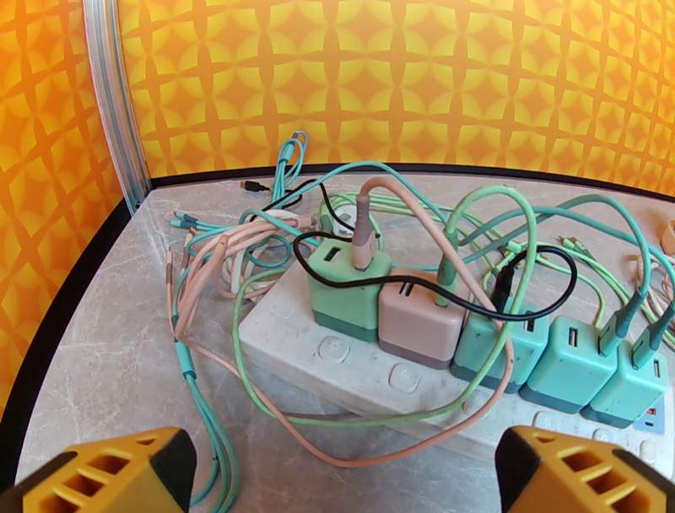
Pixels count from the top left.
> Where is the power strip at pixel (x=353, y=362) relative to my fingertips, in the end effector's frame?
Right: 5 millimetres, down: 43 millimetres, forward: 83 millimetres.
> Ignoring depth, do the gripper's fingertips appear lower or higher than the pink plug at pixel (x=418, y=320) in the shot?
Lower.
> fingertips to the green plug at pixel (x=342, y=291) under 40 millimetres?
No.
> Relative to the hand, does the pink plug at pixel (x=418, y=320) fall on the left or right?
Right.
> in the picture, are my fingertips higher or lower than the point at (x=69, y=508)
Higher.
